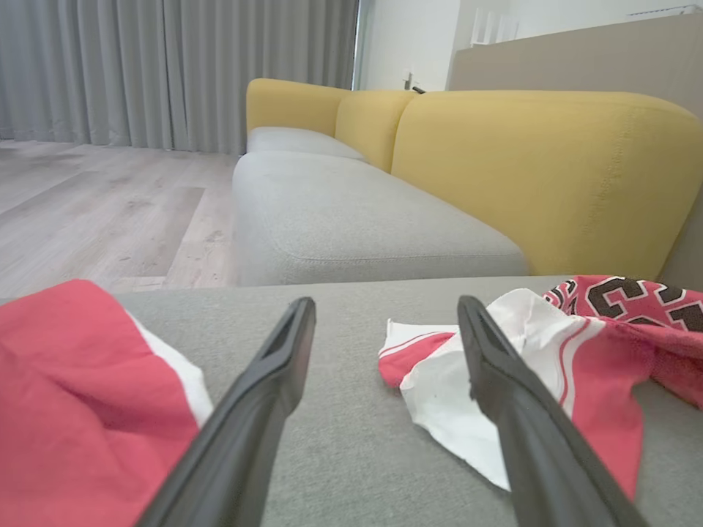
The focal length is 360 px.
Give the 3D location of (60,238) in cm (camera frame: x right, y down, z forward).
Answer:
(-105.4, -8.8, 135.9)

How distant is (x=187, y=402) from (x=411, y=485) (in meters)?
0.13

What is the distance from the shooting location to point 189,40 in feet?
10.20

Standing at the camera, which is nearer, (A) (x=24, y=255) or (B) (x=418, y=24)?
(A) (x=24, y=255)

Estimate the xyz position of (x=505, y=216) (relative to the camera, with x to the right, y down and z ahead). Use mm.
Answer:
(397, -122, 895)

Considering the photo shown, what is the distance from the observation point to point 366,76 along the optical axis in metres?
3.08

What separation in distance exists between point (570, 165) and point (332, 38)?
3.29m

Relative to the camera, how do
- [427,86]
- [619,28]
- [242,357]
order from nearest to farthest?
1. [242,357]
2. [619,28]
3. [427,86]

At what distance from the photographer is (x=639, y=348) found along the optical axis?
0.25m

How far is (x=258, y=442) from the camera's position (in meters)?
0.07

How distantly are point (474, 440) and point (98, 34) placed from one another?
3945 mm

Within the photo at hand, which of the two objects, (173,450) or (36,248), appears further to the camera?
(36,248)

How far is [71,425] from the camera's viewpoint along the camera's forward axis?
159mm

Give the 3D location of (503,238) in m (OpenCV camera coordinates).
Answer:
(0.340, -0.055, 0.777)

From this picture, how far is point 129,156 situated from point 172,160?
0.34 metres

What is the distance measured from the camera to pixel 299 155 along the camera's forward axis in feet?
4.51

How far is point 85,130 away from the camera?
3.18 m

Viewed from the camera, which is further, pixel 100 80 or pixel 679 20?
pixel 100 80

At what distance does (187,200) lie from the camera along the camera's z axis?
1.96 meters

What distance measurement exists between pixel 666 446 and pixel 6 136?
4295 millimetres

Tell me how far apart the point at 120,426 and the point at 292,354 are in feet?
0.49

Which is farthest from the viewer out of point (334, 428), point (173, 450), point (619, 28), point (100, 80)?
point (100, 80)

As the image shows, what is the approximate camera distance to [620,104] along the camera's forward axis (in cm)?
64.9
